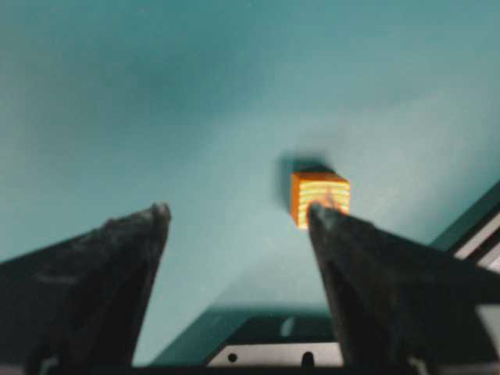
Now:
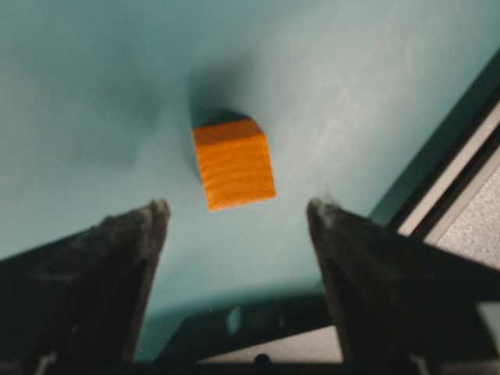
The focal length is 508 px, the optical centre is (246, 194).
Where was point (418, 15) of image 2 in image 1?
[467, 123]
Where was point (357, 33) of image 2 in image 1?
[421, 127]
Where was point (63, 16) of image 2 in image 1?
[225, 76]
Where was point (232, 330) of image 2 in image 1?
[284, 335]
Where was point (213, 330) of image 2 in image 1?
[269, 332]
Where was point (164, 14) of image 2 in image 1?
[292, 88]
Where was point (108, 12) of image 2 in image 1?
[255, 80]
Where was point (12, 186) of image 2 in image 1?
[155, 184]
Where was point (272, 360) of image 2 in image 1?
[315, 361]
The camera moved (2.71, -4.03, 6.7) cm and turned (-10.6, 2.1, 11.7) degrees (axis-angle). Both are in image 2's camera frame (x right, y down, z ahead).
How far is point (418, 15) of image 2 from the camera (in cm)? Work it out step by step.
Same point in image 1: (467, 123)
Lens distortion: small
With the camera's turn undone = (467, 123) rotated by (10.6, -2.1, -11.7) degrees = (427, -18)
Shift in y = -18 - 15 = -33 px
Pixels from centre = -18 - 194 = -212 px
Depth = (focal length · move down - pixels from centre · move ahead) / shift = (508 · (-4.03) - (-212) · 6.7) / (-33) = (-2047.24 - (-1420.4)) / (-33) = -626.84 / (-33) = 19.0 cm
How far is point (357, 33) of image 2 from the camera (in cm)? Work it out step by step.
Same point in image 1: (421, 127)
Lens distortion: small
With the camera's turn undone = (421, 127) rotated by (10.6, -2.1, -11.7) degrees = (381, -4)
Shift in y = -4 - 33 = -37 px
Pixels from centre = -4 - 194 = -198 px
Depth = (focal length · move down - pixels from centre · move ahead) / shift = (508 · (-4.03) - (-198) · 6.7) / (-37) = (-2047.24 - (-1326.6)) / (-37) = -720.64 / (-37) = 19.5 cm
